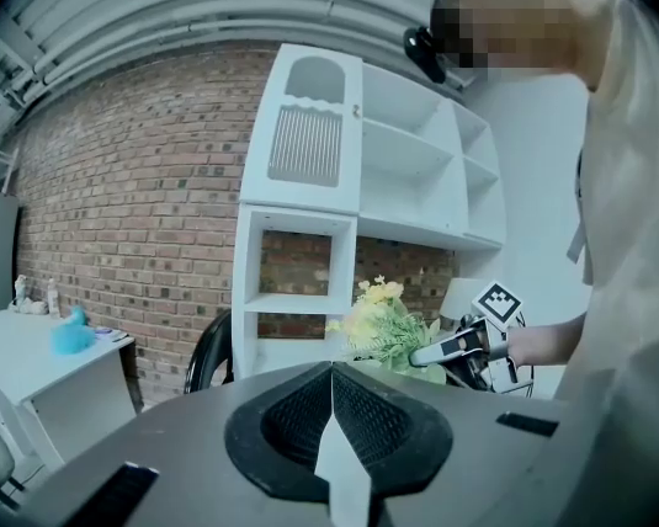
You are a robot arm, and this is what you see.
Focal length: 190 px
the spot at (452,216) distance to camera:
60.8 cm
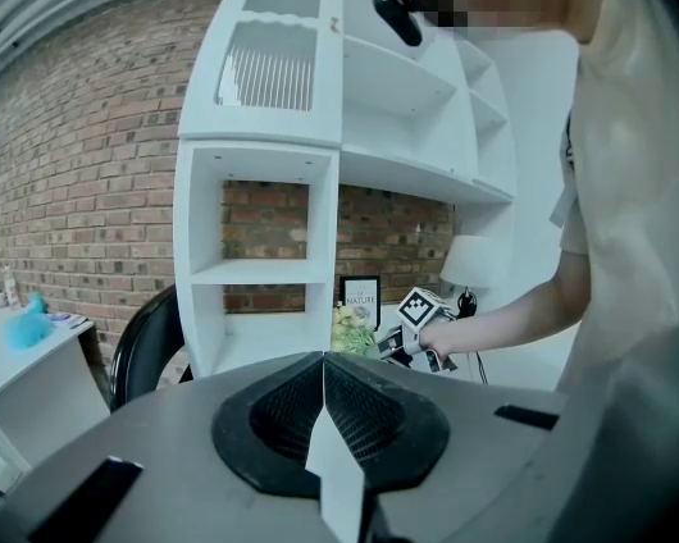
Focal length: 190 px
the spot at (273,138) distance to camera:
28.0 cm
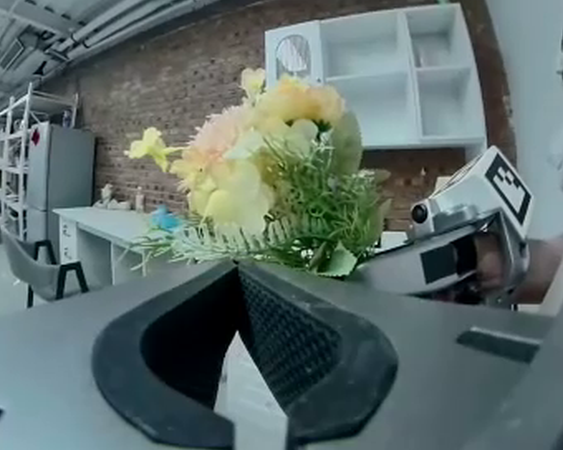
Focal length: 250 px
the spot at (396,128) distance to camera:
121.1 cm
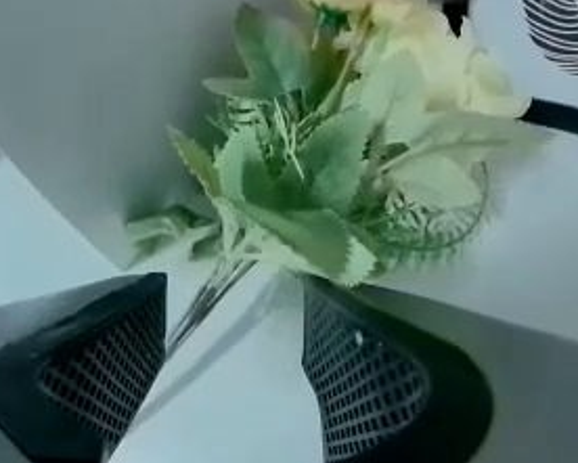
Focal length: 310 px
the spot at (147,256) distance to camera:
16.2 cm
